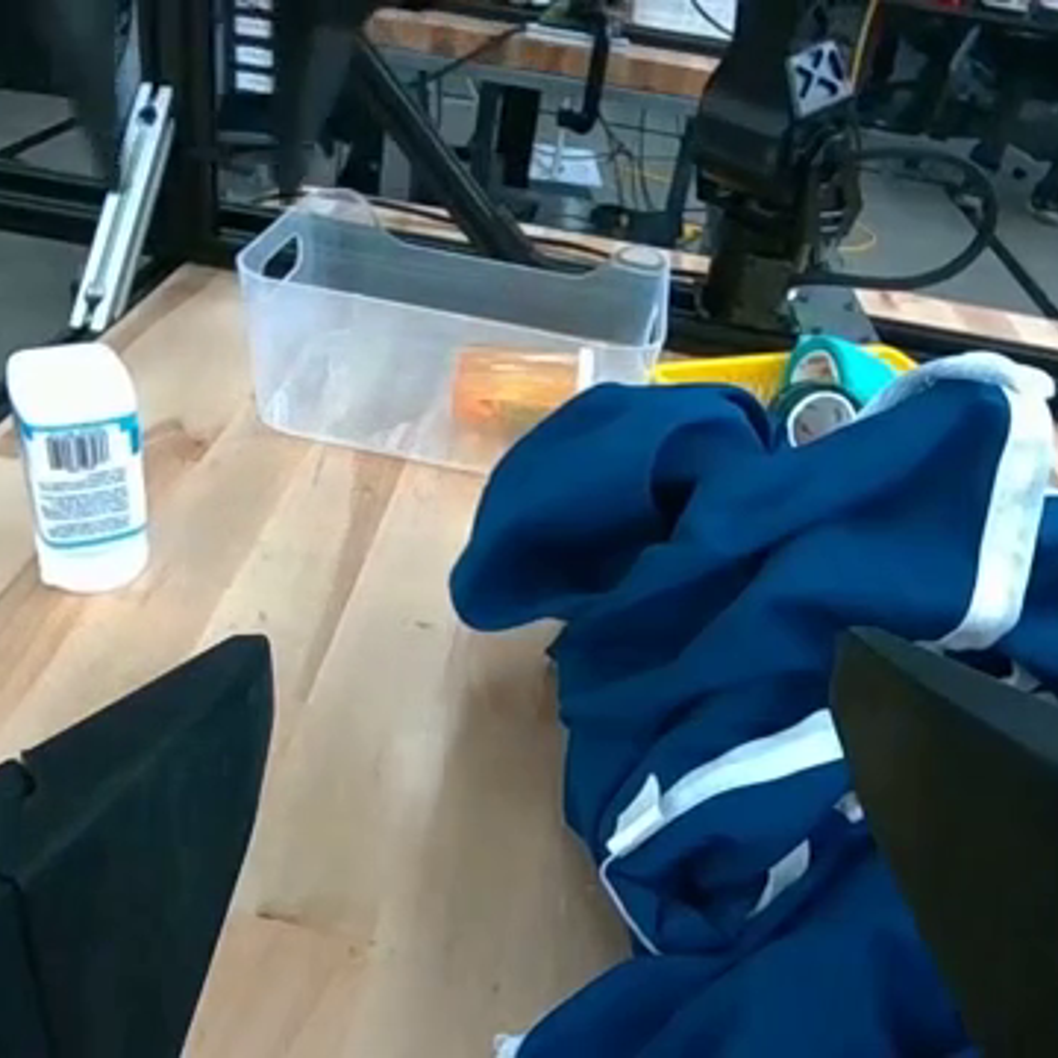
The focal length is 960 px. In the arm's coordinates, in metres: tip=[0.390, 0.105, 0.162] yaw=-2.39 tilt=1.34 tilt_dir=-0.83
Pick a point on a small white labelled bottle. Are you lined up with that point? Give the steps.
Small white labelled bottle: pixel (69, 383)
Where the gripper would land if it went straight down: below the image
Offset right in the image ≈ -0.148 m
Offset up in the image ≈ 0.214 m
Image right, in the arm's axes = (cos(yaw), sin(yaw)) = (cos(-2.39), sin(-2.39)) = (-0.731, -0.683)
Image up, in the arm's axes = (-sin(yaw), cos(yaw)) = (0.683, -0.731)
Move = offset right · image right + offset up · image up = -0.148 · (-0.731, -0.683) + 0.214 · (0.683, -0.731) = (0.254, -0.055) m
Target = tip + move = (0.390, 0.105) + (0.254, -0.055) = (0.644, 0.050) m
Distance to move = √(0.254² + (-0.055)²) = 0.260 m
Lined up (within 0.02 m)? 0.260 ≥ 0.02, so no
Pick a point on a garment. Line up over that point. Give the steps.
Garment: pixel (709, 545)
Where the gripper would land if it went straight down: below the image
Offset right in the image ≈ 0.045 m
Offset up in the image ≈ 0.101 m
Image right, in the arm's axes = (cos(yaw), sin(yaw)) = (cos(-2.39), sin(-2.39)) = (-0.731, -0.683)
Image up, in the arm's axes = (-sin(yaw), cos(yaw)) = (0.683, -0.731)
Move = offset right · image right + offset up · image up = 0.045 · (-0.731, -0.683) + 0.101 · (0.683, -0.731) = (0.036, -0.105) m
Target = tip + move = (0.390, 0.105) + (0.036, -0.105) = (0.426, 0.000) m
Distance to move = √(0.036² + (-0.105)²) = 0.111 m
Already lined up (within 0.02 m)? 0.111 ≥ 0.02, so no
